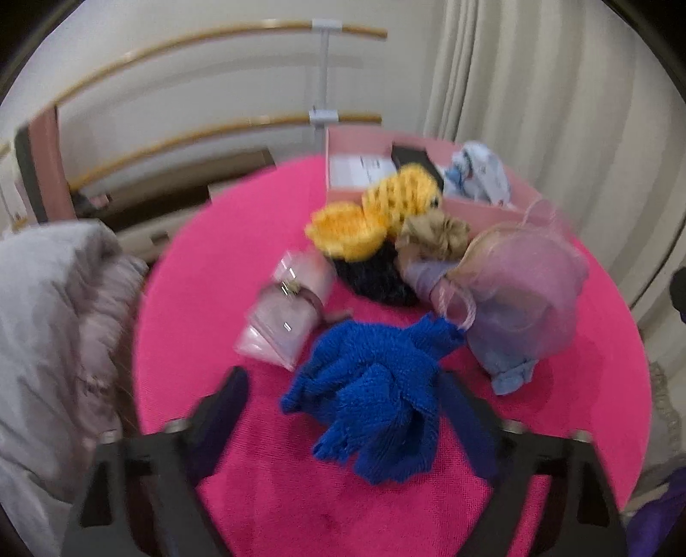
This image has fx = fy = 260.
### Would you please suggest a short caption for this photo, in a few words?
Assorted soft items on a round table

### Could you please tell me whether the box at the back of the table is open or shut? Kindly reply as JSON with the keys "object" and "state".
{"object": "box", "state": "open"}

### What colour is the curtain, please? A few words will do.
Off-white or cream

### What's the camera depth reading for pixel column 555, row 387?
19.8 cm

